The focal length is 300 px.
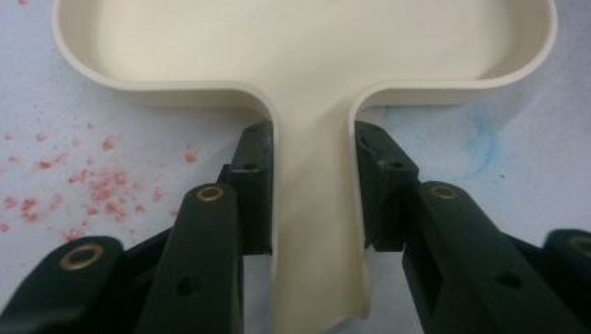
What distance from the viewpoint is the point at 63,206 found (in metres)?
0.114

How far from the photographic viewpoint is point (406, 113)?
0.120 m

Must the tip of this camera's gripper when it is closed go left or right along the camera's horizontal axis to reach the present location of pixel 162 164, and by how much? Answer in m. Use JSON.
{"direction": "left", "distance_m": 0.056}

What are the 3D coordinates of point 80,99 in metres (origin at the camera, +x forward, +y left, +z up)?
(0.121, 0.087, 0.028)

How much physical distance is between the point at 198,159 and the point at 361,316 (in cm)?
7.9

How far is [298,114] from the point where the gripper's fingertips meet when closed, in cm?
1.5

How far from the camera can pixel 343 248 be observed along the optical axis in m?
0.100

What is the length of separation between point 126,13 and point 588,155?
7.54 inches

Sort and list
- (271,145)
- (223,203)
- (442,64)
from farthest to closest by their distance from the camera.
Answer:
(442,64) → (271,145) → (223,203)

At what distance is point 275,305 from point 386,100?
0.077 m

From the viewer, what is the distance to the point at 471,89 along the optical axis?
0.096 metres

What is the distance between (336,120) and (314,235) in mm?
42

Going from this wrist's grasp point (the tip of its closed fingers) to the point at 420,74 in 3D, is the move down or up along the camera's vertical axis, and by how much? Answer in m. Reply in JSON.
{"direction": "up", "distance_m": 0.031}

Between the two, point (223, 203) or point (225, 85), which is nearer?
point (223, 203)

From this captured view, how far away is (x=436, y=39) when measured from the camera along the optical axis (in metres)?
0.118

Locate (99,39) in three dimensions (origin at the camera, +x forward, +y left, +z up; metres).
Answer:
(0.113, 0.074, 0.048)

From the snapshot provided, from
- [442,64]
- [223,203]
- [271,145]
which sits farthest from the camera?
[442,64]

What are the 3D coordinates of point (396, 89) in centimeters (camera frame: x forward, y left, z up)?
(9.5, -3.2, 2.4)

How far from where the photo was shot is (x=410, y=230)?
74 millimetres

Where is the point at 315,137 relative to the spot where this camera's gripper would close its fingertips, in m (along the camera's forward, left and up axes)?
(0.000, -0.002, 0.006)

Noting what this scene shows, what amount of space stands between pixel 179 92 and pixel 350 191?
2.51 inches

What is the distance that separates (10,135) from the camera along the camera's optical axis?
0.119 m

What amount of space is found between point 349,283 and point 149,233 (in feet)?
0.241

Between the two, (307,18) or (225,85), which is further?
(307,18)

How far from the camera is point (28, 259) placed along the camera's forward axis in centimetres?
11.0

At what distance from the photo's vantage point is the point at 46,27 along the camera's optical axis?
5.02 inches
